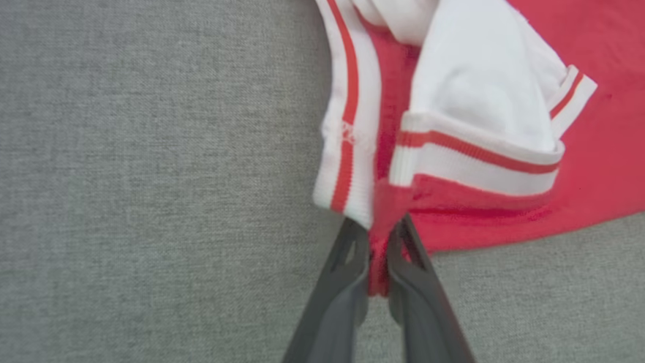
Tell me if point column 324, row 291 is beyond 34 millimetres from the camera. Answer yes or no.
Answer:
Yes.
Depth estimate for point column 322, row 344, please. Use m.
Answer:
Around 0.062 metres.
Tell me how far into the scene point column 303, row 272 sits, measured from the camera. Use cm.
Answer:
Around 13.5 centimetres.
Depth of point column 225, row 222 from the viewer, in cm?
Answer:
Around 13.5 centimetres.
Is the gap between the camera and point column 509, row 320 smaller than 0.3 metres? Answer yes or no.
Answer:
Yes.
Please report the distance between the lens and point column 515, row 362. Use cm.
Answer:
Around 13.7 centimetres.
